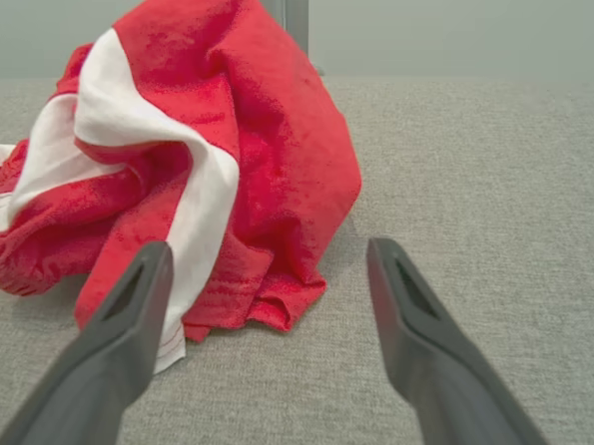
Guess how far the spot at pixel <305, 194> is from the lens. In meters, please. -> Roughly 0.184 meters from the viewpoint.
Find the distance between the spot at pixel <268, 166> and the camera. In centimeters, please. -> I'd say 18.1 centimeters.
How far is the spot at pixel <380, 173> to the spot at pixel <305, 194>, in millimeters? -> That's roughly 105 millimeters.
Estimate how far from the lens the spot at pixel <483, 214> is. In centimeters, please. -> It's roughly 25.2 centimeters from the lens.
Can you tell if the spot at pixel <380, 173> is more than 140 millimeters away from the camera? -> yes
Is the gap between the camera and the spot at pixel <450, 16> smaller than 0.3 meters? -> no
